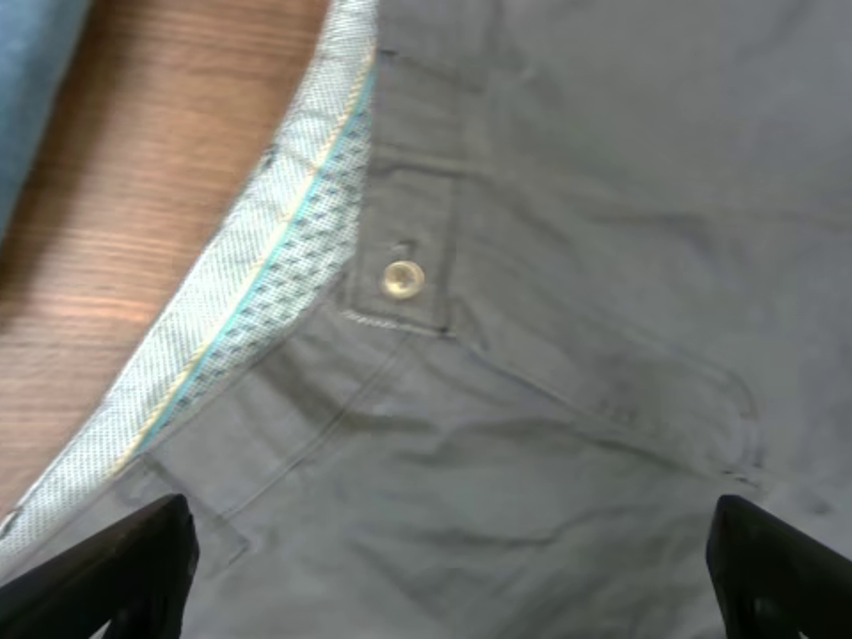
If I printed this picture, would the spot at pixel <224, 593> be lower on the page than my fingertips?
Yes.

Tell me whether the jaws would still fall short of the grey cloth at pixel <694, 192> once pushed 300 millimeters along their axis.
no

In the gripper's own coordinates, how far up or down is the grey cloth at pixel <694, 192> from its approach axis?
Moving 9 millimeters up aligns it.

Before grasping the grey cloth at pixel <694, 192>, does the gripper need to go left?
no

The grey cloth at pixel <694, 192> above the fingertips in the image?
Yes.

